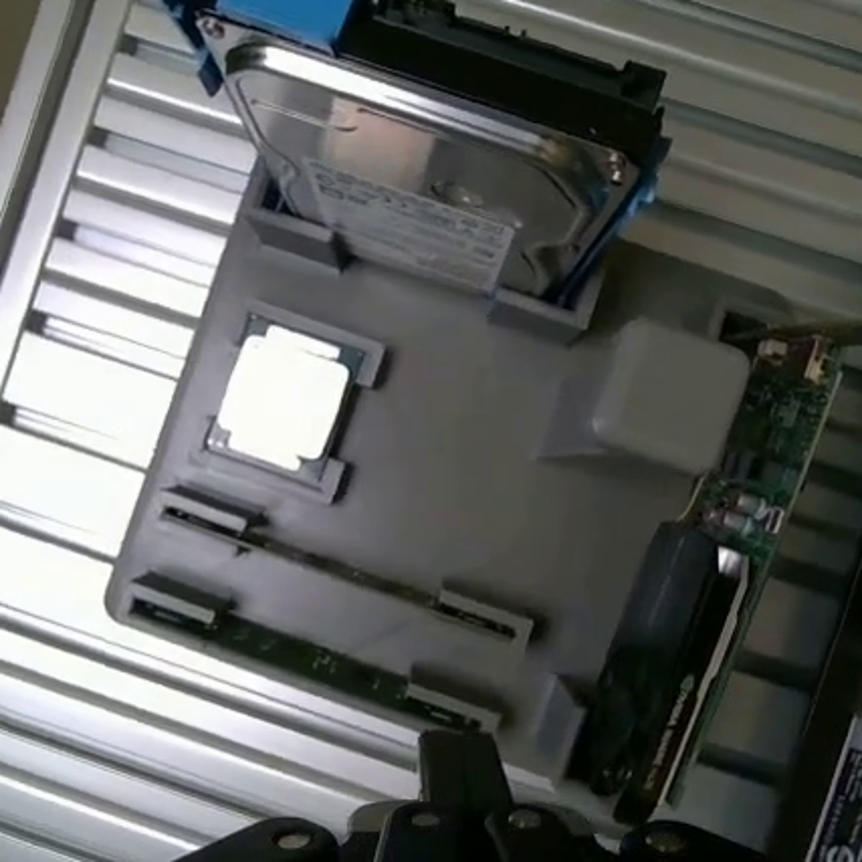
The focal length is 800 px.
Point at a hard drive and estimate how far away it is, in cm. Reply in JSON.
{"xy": [473, 158], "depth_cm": 17.9}
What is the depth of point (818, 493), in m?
0.31
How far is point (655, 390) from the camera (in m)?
0.17
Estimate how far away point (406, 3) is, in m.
0.17
